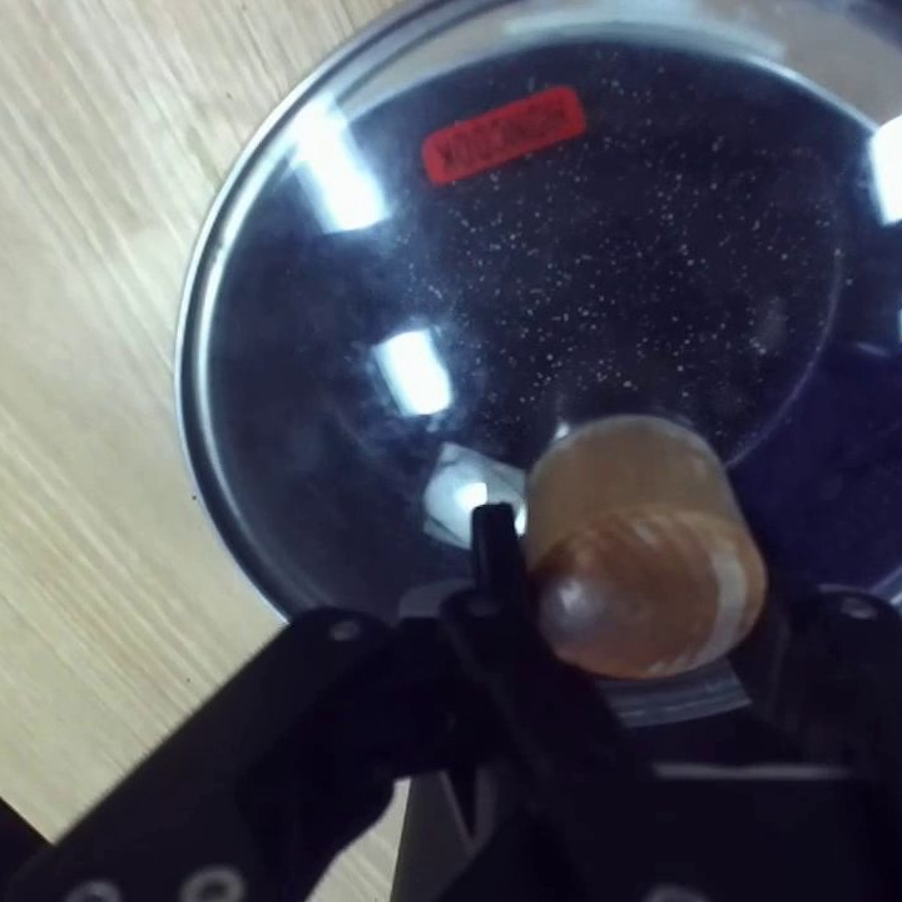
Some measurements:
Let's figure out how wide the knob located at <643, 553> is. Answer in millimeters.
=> 35 millimeters
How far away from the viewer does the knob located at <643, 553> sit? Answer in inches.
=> 5.5 inches
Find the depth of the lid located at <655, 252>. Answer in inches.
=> 6.9 inches
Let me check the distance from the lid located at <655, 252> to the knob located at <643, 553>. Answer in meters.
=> 0.065 meters
